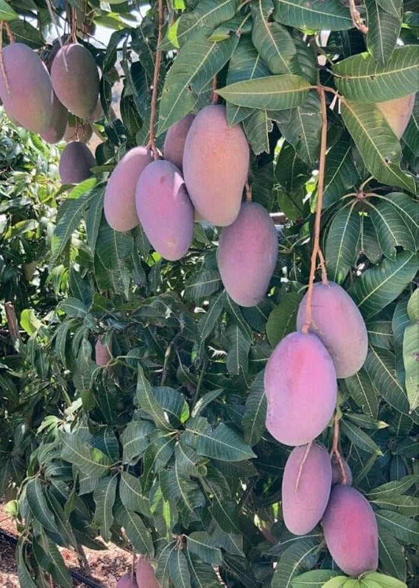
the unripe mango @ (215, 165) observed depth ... 1100 mm
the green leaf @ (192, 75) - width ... 41 mm
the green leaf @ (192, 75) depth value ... 1084 mm
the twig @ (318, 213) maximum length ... 267 mm
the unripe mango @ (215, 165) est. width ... 73 mm
